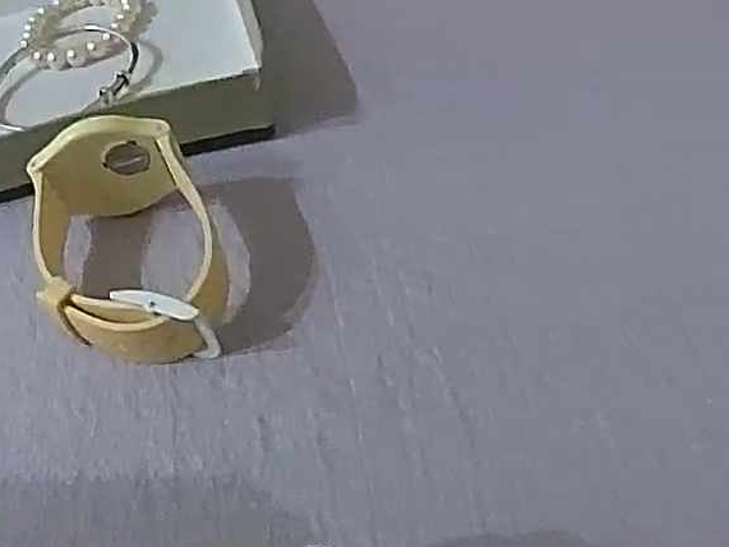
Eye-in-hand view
Exceeds 3.1 cm in width: the pale yellow rubber-strapped watch at pixel 107,169? Yes
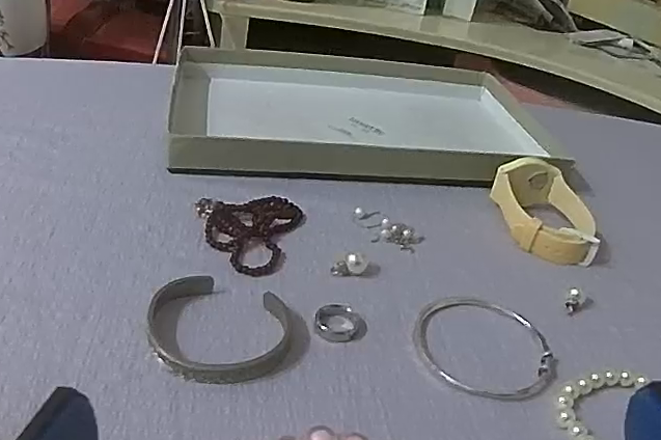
Exceeds 5 cm in width: the yellow watch at pixel 525,183? Yes
